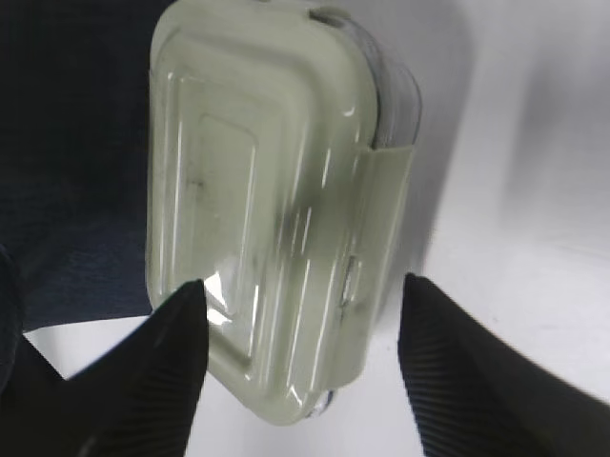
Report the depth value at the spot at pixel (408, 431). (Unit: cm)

20.6 centimeters

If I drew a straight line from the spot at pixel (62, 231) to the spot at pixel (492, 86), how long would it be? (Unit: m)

0.224 meters

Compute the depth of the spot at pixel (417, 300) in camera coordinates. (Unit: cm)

10.3 centimeters

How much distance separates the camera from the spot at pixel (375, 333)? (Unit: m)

0.209 meters

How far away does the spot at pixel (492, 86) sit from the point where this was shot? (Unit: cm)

15.6 centimeters

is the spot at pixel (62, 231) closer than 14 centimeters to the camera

no

